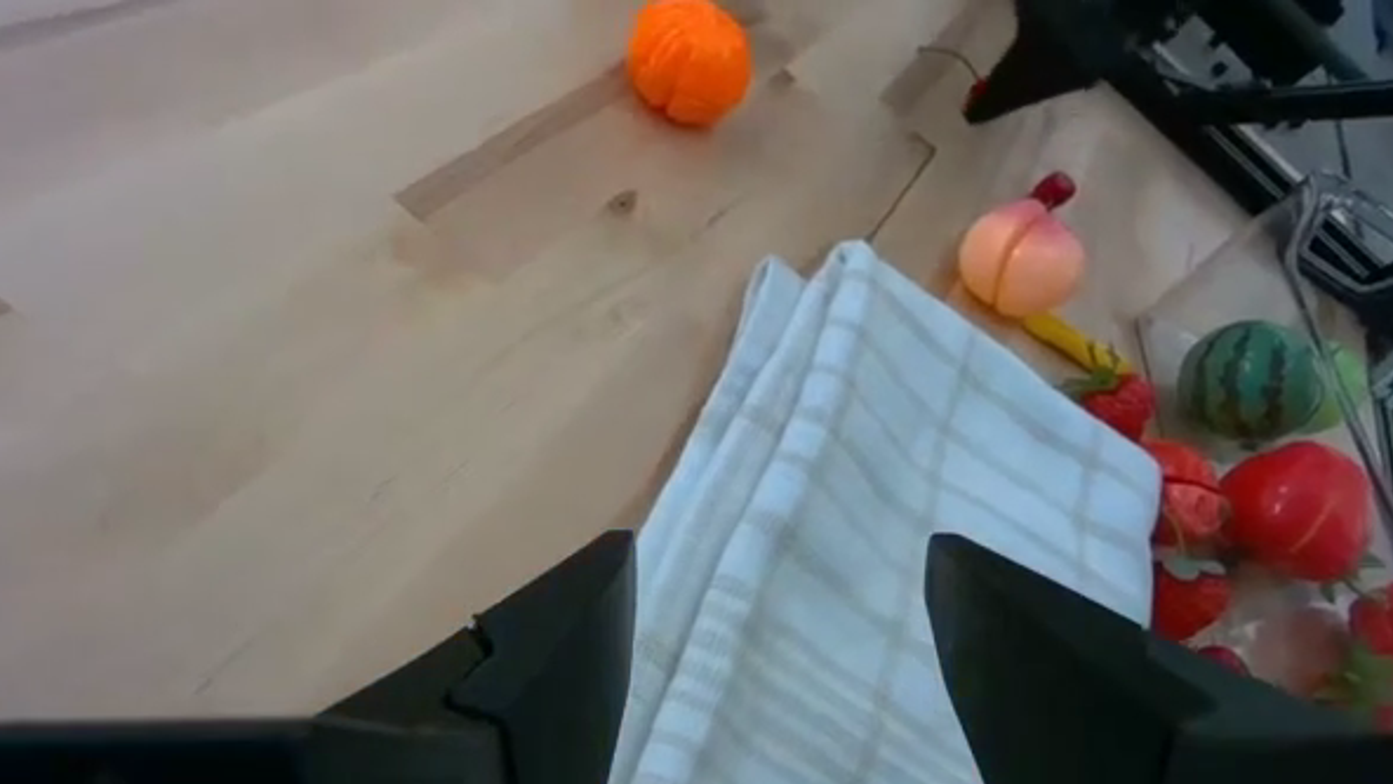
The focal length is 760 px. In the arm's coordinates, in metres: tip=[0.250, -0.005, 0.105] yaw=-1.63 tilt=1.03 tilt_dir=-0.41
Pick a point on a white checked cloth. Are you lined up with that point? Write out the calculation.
White checked cloth: at (921, 497)
Going straight down, the gripper lands at: (539, 719)
Error right in the image: about 0.107 m
Error up in the image: about 0.075 m
Image right, in the arm's axes = (cos(yaw), sin(yaw)) = (cos(-1.63), sin(-1.63)) = (-0.059, -0.998)
Image up, in the arm's axes = (-sin(yaw), cos(yaw)) = (0.998, -0.059)
Move = error right * image right + error up * image up = 0.107 * (-0.059, -0.998) + 0.075 * (0.998, -0.059) = (0.069, -0.111) m
New position = tip + move = (0.250, -0.005) + (0.069, -0.111) = (0.319, -0.116) m
Distance to move = sqrt(0.069^2 + (-0.111)^2) = 0.131 m
Lined up (within 0.02 m)? 0.131 >= 0.02, so no
